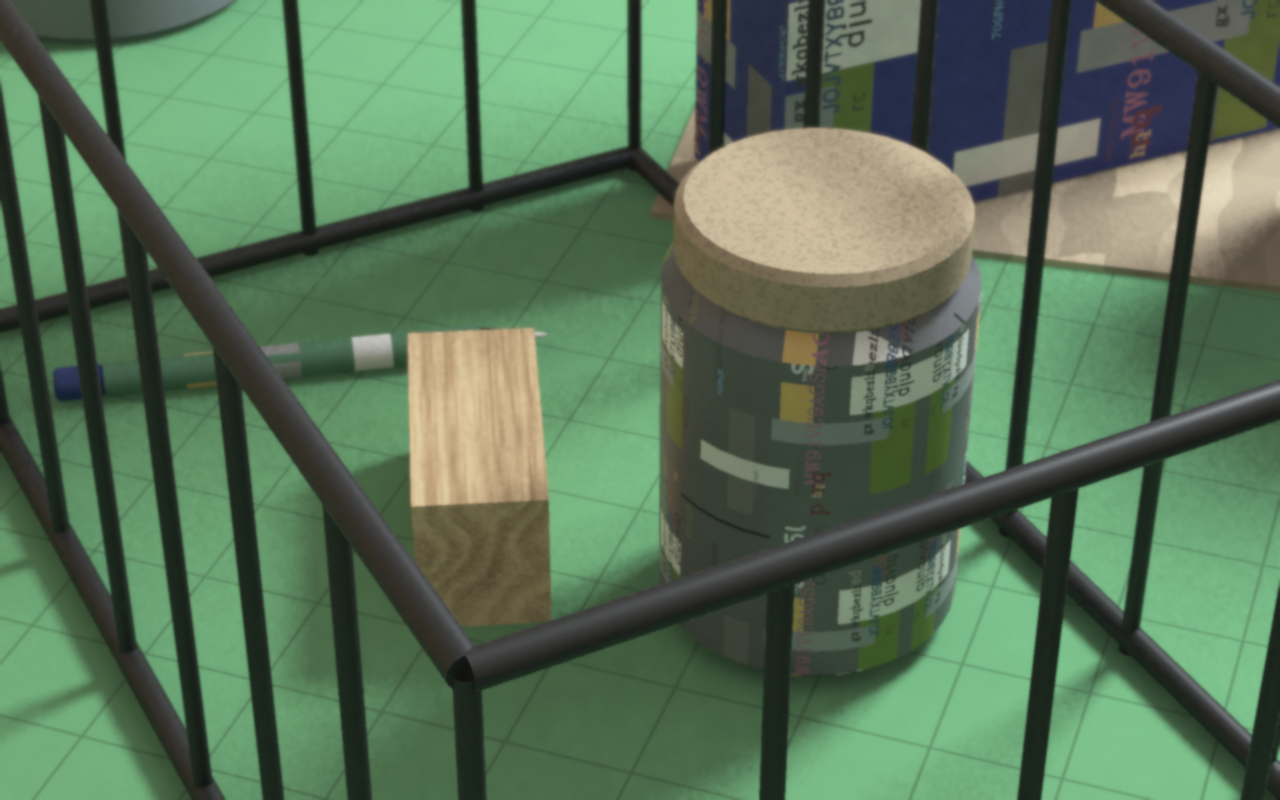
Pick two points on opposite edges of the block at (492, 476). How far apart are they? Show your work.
True size: about 3.1 cm
Edges: (411, 480), (546, 474)
Size in the image = sqrt((546 - 411)^2 + (480 - 474)^2) = 135 px
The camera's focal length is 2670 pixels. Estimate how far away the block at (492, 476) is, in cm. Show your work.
Depth = focal length * true size / size in the image = 2670 * 3.1 / 135 = 61.3 cm
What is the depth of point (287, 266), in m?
0.768
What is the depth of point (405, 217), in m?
0.780
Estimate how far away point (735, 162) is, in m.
0.595
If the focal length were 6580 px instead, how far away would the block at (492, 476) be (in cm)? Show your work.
Depth = focal length * true size / size in the image = 6580 * 3.1 / 135 = 151.1 cm
